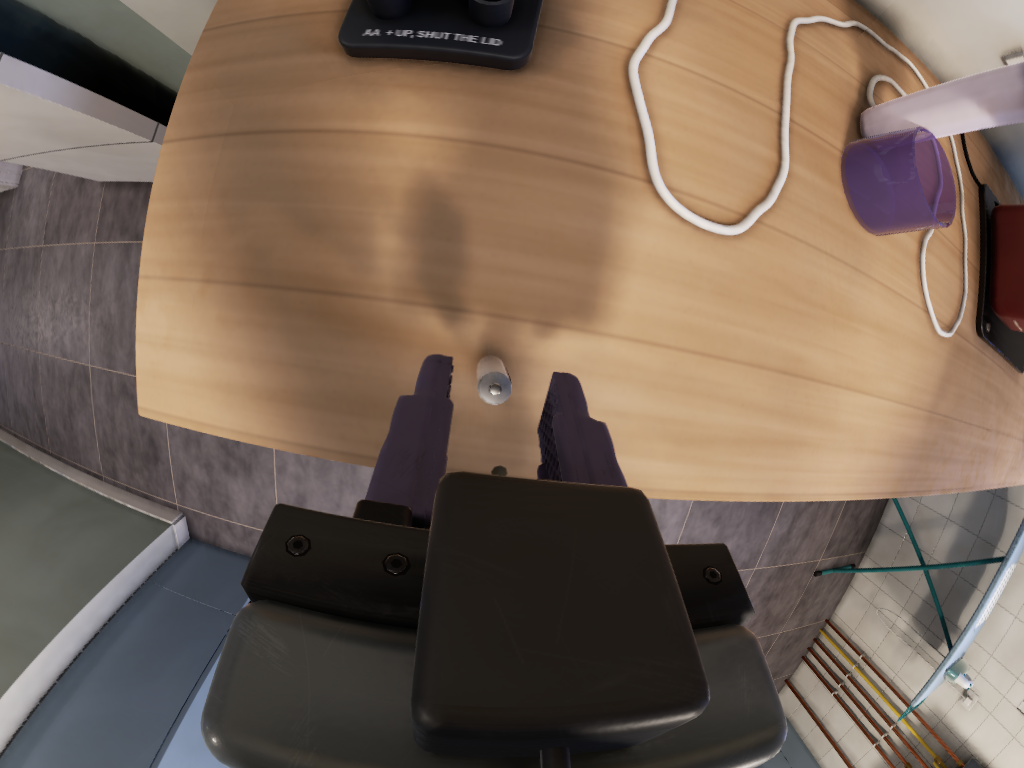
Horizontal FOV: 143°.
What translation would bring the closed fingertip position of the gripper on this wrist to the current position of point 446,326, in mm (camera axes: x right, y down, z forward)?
(-29, -34, 53)

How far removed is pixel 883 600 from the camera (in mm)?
1288

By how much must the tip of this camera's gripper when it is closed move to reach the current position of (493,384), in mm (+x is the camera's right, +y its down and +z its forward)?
(-2, -4, 10)

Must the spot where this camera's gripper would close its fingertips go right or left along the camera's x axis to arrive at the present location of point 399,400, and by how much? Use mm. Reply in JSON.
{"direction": "left", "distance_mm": 28}

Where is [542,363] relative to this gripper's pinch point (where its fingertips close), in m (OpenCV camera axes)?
(0.022, -0.015, 0.061)

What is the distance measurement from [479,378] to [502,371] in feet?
0.034

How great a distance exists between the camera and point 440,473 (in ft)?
0.324

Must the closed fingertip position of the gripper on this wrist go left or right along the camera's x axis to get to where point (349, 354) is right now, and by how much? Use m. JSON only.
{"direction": "left", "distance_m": 0.082}

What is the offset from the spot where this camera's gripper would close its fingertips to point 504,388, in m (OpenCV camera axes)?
(0.002, -0.002, 0.012)

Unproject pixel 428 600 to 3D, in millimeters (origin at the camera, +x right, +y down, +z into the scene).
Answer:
(-9, 23, 38)

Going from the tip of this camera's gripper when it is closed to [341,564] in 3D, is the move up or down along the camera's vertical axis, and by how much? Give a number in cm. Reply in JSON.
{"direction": "down", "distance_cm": 2.6}

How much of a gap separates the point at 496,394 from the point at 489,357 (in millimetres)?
43

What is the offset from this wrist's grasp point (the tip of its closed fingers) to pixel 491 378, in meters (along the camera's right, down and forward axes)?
(-0.003, -0.006, 0.011)

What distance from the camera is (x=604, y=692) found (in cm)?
3.1

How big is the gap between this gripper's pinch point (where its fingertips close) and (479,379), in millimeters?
17

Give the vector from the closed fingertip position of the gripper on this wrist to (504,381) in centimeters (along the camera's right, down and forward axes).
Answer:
(0.2, -0.5, 1.1)

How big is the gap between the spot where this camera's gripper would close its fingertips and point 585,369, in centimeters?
8.0

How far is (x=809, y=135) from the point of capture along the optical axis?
0.661 feet

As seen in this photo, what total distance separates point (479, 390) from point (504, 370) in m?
0.019

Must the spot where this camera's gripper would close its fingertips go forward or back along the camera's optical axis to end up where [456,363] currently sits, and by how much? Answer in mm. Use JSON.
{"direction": "forward", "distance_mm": 57}
